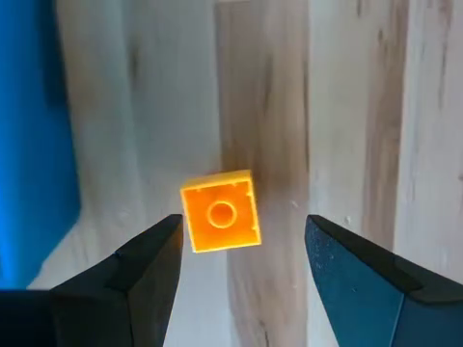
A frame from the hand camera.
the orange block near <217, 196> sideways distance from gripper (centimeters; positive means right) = -1.2
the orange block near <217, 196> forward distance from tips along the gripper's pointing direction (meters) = 0.036
